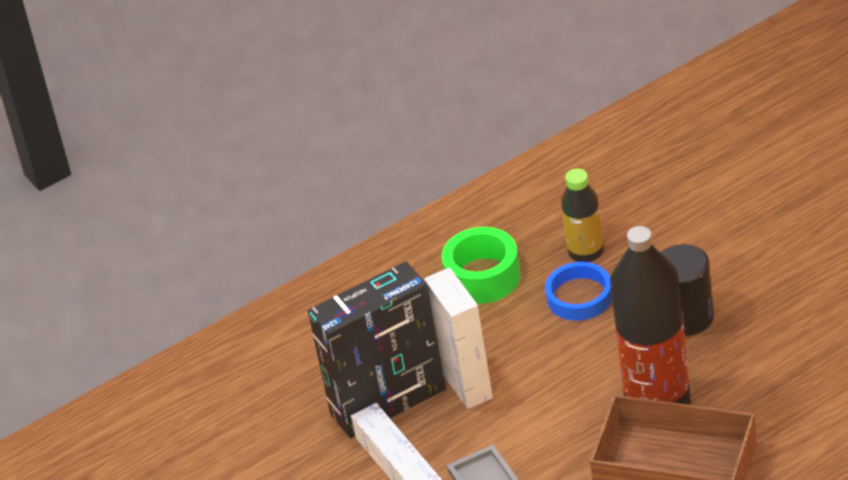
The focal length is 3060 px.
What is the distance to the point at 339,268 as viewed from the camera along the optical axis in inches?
171.18

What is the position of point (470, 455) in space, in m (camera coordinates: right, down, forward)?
(0.061, 0.285, 4.035)

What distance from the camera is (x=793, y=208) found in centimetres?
431.7

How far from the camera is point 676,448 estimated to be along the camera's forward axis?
400.9cm

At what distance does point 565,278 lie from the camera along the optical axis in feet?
13.987

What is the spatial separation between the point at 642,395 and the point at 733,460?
0.478 feet

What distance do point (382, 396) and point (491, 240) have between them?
33.1 cm

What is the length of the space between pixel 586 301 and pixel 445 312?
0.968 ft

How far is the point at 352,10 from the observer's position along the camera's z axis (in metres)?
5.913

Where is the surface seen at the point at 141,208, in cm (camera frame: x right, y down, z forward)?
(-51.5, -5.7, 557.2)

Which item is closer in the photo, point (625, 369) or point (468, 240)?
point (625, 369)

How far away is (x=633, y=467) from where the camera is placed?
392.5 cm

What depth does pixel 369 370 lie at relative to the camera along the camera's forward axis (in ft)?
13.270

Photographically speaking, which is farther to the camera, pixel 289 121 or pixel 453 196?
pixel 289 121

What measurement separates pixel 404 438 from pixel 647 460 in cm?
32.0

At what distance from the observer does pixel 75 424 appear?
4.189m
